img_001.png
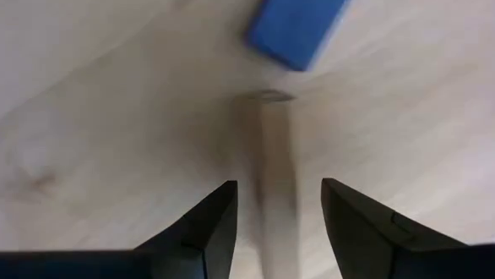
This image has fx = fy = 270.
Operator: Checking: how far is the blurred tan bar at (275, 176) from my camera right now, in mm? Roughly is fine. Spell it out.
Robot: one hundred twenty-three millimetres
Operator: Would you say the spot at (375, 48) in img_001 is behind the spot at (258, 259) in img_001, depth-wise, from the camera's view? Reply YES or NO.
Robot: NO
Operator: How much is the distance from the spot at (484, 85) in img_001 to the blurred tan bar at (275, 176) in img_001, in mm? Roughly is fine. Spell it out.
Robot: one hundred eight millimetres
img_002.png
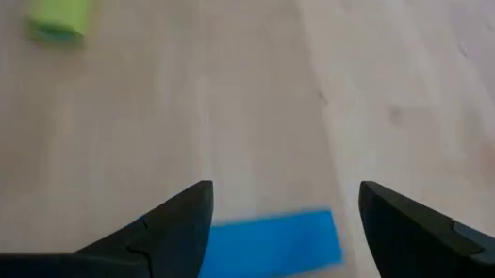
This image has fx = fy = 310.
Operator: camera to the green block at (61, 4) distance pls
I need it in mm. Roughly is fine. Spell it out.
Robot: one hundred fifty-two millimetres
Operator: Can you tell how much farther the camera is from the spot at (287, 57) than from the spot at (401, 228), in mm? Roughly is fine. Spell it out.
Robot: one hundred ten millimetres
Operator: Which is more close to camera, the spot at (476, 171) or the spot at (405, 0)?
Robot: the spot at (476, 171)
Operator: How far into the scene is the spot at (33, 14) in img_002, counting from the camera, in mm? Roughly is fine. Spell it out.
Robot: one hundred fifty-four millimetres
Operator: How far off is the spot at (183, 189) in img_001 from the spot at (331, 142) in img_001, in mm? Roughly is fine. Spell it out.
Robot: sixty-eight millimetres
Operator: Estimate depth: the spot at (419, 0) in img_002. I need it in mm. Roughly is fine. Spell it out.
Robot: two hundred forty-three millimetres
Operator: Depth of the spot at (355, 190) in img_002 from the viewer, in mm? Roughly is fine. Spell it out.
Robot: one hundred sixty-three millimetres
